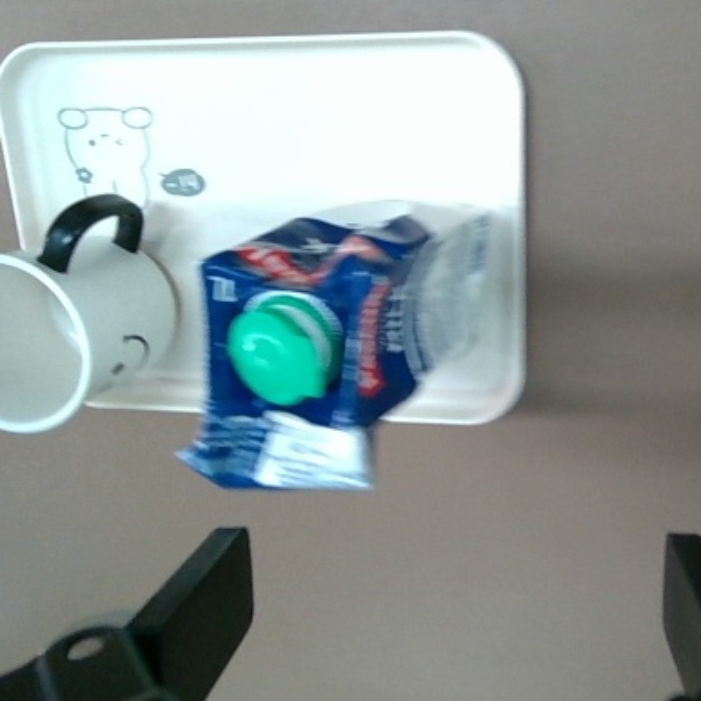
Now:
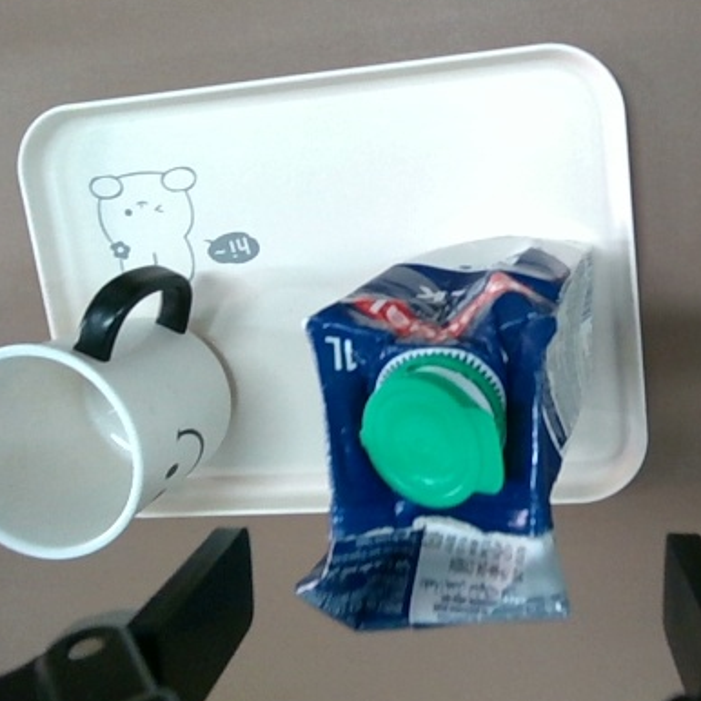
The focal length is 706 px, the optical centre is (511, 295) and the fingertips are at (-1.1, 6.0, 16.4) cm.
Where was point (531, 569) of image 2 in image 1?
[345, 454]
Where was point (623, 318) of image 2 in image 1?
[510, 274]
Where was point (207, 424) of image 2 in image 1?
[152, 331]
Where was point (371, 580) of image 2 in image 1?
[234, 452]
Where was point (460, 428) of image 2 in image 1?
[293, 350]
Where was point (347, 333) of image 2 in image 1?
[227, 274]
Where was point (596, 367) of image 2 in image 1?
[487, 313]
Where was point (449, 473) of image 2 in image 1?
[284, 381]
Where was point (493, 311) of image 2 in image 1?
[337, 267]
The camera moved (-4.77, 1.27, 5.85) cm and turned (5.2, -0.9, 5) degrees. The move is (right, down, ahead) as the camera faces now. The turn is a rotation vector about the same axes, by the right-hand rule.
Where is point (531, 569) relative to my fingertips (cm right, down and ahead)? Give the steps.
Same point in image 1: (345, 454)
Lens distortion: small
With the camera's turn undone = (345, 454) rotated by (-5.2, 0.9, -5) degrees = (370, 536)
Disparity in x = 370 - 531 = -161 px
Pixels from centre = 370 - 511 = -141 px
Depth = (focal length * move right - pixels from centre * move ahead) / disparity = (706 * (-4.77) - (-141) * 5.85) / (-161) = (-3367.62 - (-824.85)) / (-161) = -2542.77 / (-161) = 15.8 cm
Right of the camera = (x - centre x) * depth / focal length = (531 - 511) * 15.8 / 706 = 0.4 cm
Down from the camera = (y - centre y) * depth / focal length = (569 - 295) * 15.8 / 706 = 6.1 cm
From the fingertips = (right, down, depth) - fingertips = (0.4, 6.1, 15.8) - (-1.1, 6.0, 16.4) = (1.5, 0.1, -0.6) cm
Between the fingers? yes
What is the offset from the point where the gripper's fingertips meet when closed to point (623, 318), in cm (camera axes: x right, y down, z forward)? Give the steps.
Same point in image 1: (510, 274)
Lens distortion: small
With the camera's turn undone = (510, 274) rotated by (-5.2, 0.9, -5) degrees = (522, 338)
Disparity in x = 522 - 623 = -101 px
Pixels from centre = 522 - 511 = 11 px
Depth = (focal length * move right - pixels from centre * move ahead) / disparity = (706 * (-4.77) - 11 * 5.85) / (-101) = (-3367.62 - 64.35) / (-101) = -3431.97 / (-101) = 34.0 cm
Right of the camera = (x - centre x) * depth / focal length = (623 - 511) * 34.0 / 706 = 5.4 cm
Down from the camera = (y - centre y) * depth / focal length = (318 - 295) * 34.0 / 706 = 1.1 cm
From the fingertips = (right, down, depth) - fingertips = (5.4, 1.1, 34.0) - (-1.1, 6.0, 16.4) = (6.5, -4.9, 17.6) cm
Between the fingers? no
